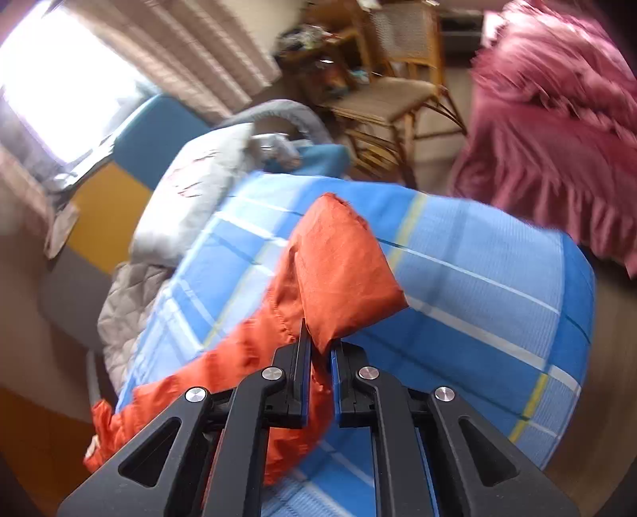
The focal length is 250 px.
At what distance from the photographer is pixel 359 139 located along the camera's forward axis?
0.982 meters

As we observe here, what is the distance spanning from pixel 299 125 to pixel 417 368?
725mm

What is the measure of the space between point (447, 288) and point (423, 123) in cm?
114.8

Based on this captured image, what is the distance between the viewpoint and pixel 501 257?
156 mm

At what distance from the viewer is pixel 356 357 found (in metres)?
0.089

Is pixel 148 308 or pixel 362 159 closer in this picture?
pixel 148 308

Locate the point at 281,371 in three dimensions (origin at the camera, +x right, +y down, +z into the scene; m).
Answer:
(-0.013, 0.035, 0.076)

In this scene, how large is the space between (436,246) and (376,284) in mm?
120

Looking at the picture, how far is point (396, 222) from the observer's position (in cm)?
22.5

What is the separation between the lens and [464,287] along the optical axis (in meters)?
0.164

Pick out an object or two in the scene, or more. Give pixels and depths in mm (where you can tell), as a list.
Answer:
- maroon ruffled cloth (557, 139)
- blue cover (478, 298): 154 mm
- wicker chair (390, 96): 688 mm
- grey pillow (199, 187): 583 mm

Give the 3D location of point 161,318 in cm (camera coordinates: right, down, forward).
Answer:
(-26.7, 8.8, 34.9)

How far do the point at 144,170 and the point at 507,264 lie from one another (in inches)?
42.94

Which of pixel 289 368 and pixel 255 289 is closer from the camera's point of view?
pixel 289 368

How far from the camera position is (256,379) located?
0.072 metres

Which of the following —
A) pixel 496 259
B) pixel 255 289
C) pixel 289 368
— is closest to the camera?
pixel 289 368

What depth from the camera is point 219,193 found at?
60.3cm

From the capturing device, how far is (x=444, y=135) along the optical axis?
0.841 m
